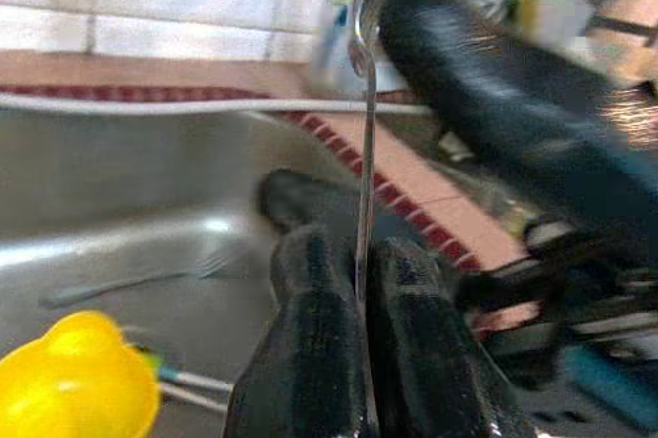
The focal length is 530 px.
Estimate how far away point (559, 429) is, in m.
0.134
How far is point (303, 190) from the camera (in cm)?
51.3
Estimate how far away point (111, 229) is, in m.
0.500
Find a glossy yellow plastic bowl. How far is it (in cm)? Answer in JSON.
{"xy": [65, 408], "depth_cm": 36.0}
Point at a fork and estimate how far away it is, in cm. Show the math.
Location: (208, 266)
Edge pixels: (41, 306), (234, 258)
Apparent size = √((234 − 41)² + (306 − 258)²) = 199 px
Actual size ≈ 18.1 cm
Distance from the camera = focal length × actual size / apparent size = 530 × 18.1 / 199 = 48.2 cm
